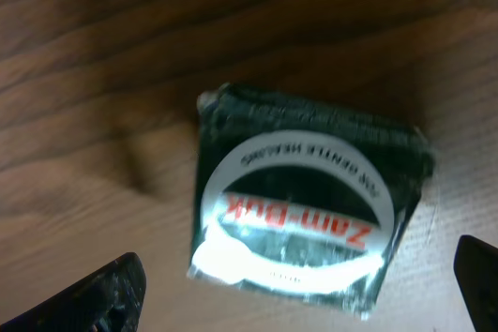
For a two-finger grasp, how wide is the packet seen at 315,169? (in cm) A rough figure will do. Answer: 6 centimetres
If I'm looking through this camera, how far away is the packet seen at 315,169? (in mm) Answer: 82 millimetres
